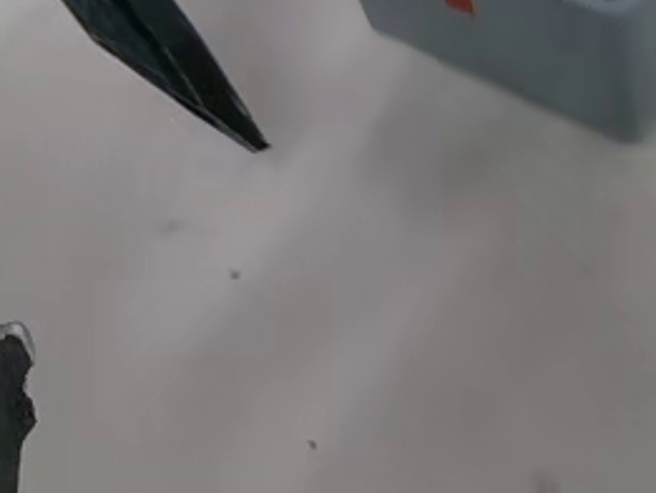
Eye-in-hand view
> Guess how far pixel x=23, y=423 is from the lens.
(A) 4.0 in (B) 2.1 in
A
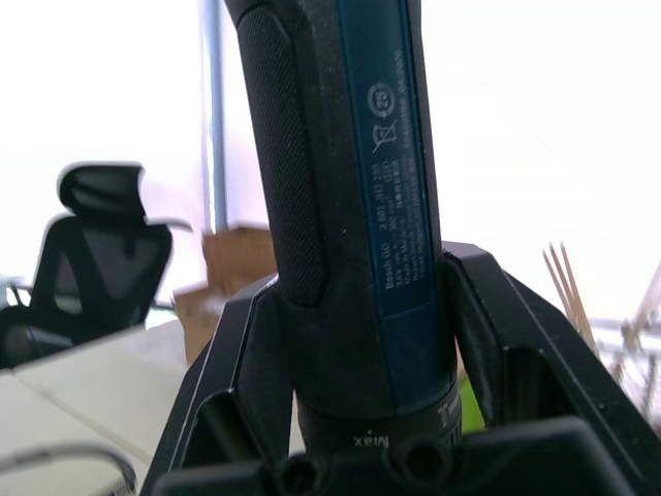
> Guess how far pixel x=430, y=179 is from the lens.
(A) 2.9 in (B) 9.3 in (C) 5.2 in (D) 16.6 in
A
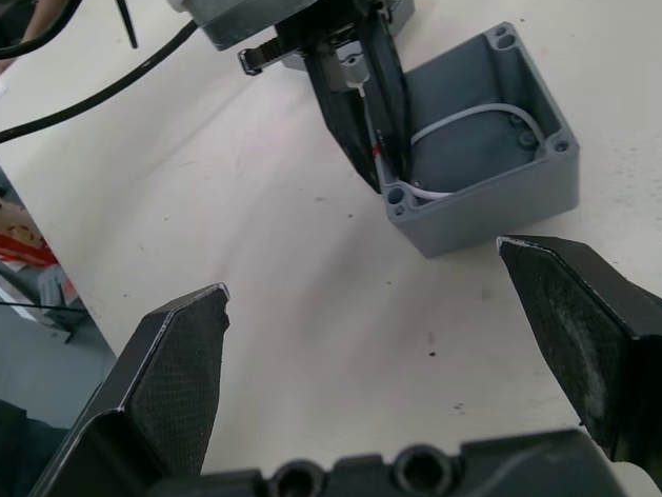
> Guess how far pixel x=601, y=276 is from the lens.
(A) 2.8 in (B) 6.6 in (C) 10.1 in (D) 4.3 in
A
